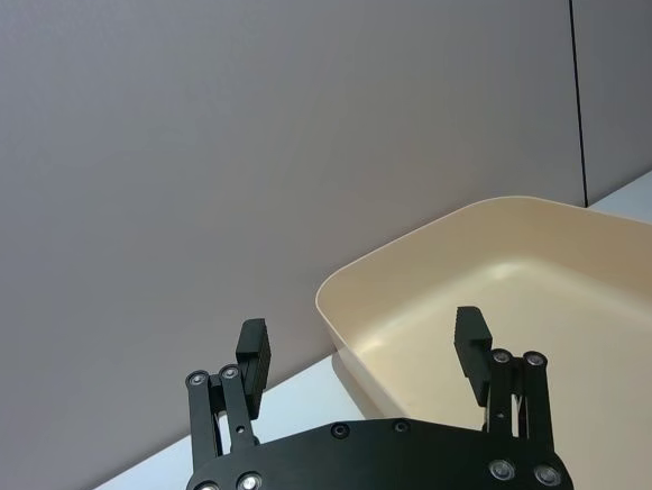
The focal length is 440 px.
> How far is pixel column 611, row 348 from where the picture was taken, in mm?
329
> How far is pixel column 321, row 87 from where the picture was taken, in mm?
356
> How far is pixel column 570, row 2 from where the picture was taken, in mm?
440
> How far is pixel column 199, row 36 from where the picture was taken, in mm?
309
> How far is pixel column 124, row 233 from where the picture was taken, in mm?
326
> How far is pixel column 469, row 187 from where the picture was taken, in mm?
449
